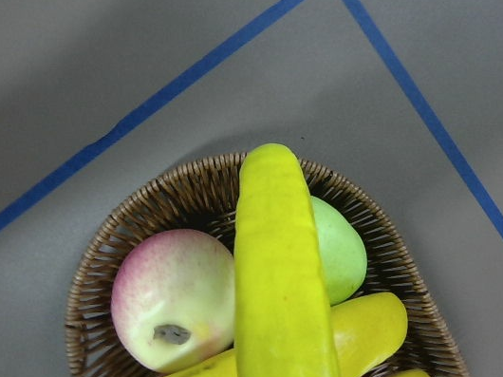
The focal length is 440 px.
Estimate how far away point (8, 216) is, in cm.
30.3
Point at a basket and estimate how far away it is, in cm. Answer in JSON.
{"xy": [194, 196], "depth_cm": 28.9}
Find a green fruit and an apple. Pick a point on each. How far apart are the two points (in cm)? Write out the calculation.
Green fruit: pixel (342, 245), depth ~ 25.6 cm
Apple: pixel (173, 302), depth ~ 24.0 cm
Gap in the image plane ~ 10.0 cm
Depth gap = 25.6 - 24.0 = 1.6 cm
Distance = sqrt(gap in the image plane**2 + depth gap**2) = sqrt(10.0**2 + 1.6**2) = 10.1 cm
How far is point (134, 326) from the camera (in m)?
0.244
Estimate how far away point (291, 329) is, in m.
0.136
